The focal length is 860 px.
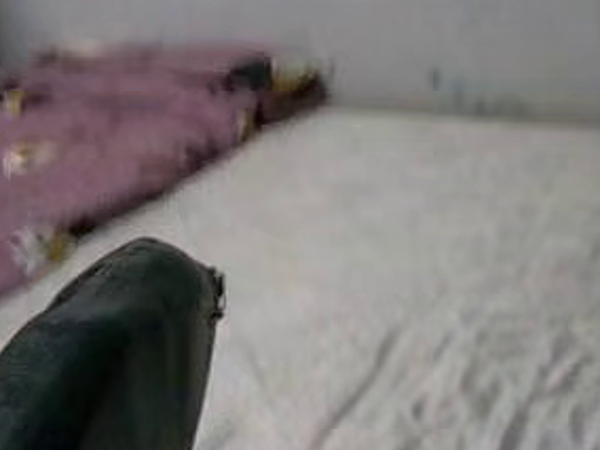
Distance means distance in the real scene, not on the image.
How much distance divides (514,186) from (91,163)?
0.58 meters

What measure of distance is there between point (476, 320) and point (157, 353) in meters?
0.75

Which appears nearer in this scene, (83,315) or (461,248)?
(83,315)

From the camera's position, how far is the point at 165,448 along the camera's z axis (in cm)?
8.8

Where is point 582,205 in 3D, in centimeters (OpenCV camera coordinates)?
(33.5, -2.3, 99.5)

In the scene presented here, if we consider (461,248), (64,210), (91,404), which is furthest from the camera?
(64,210)

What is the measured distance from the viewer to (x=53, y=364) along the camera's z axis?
0.07m

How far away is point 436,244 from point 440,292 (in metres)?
0.11

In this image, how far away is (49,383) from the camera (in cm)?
7.0

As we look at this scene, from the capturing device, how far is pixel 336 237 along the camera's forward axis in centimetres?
101.1

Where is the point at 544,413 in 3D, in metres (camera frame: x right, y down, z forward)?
(0.195, 0.151, 0.672)

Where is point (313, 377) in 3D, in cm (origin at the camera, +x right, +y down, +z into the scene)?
(1.4, 13.4, 76.7)

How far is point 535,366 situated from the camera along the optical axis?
729mm

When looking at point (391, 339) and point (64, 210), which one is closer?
point (391, 339)

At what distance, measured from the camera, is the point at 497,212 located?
3.335 feet

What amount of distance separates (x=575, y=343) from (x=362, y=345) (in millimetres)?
195

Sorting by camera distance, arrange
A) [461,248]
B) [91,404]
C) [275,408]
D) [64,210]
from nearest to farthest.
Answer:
[91,404], [275,408], [461,248], [64,210]

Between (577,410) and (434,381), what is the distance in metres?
0.13

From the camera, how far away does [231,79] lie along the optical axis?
141.8 cm

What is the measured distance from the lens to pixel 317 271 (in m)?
0.95

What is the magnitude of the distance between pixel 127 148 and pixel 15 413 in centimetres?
125.0

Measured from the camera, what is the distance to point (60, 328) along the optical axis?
0.08 metres

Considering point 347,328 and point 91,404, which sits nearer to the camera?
point 91,404
